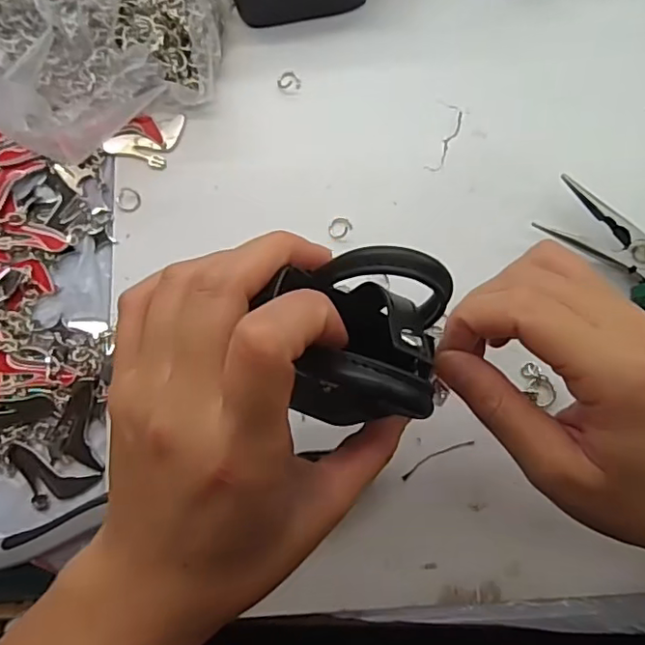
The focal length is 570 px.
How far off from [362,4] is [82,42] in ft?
0.522

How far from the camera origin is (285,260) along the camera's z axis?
0.192m

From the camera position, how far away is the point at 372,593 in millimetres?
292

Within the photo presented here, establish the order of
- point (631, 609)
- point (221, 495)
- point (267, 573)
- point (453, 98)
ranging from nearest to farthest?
point (221, 495), point (267, 573), point (631, 609), point (453, 98)

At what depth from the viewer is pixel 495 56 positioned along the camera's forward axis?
1.071 ft

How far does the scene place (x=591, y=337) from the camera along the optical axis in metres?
0.183

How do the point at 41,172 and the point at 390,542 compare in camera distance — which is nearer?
the point at 390,542

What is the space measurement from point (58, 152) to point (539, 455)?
0.272 metres

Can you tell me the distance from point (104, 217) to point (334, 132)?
0.448 feet

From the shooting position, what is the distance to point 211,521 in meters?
0.178

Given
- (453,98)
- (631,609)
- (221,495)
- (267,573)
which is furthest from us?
(453,98)

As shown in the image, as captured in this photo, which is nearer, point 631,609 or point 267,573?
point 267,573

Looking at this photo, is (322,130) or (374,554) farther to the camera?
(322,130)

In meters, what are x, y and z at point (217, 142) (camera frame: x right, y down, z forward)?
(-0.057, -0.104, 0.331)

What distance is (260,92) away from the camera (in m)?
0.330

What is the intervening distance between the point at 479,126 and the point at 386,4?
0.308 feet

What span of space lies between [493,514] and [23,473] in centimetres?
24.1

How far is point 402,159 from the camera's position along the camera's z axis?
32.0 centimetres

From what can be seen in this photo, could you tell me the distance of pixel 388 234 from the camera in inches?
12.31

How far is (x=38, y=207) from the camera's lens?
1.089 ft

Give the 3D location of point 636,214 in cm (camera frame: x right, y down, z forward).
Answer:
(17.9, -6.1, 30.4)

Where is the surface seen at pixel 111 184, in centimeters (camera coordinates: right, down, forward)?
(-11.5, -7.8, 33.1)

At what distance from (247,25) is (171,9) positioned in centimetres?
4.3
